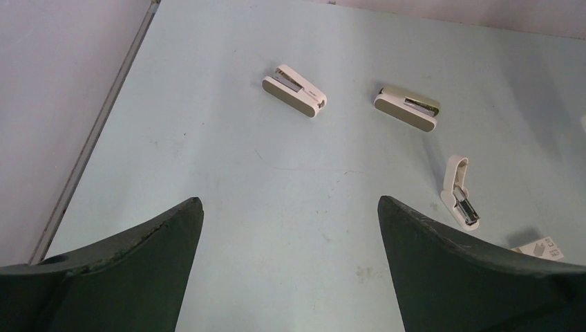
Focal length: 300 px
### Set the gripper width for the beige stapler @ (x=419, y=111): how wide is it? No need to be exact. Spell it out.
five centimetres

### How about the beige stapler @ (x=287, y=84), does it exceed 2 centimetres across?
yes

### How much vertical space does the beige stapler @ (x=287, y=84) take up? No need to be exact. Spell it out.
three centimetres

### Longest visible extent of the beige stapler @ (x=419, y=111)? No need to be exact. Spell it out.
ten centimetres

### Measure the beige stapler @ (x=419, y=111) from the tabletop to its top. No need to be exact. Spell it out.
three centimetres

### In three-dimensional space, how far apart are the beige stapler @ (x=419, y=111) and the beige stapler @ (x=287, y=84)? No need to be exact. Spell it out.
twenty-two centimetres

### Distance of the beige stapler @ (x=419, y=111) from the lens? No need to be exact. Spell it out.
forty-seven centimetres

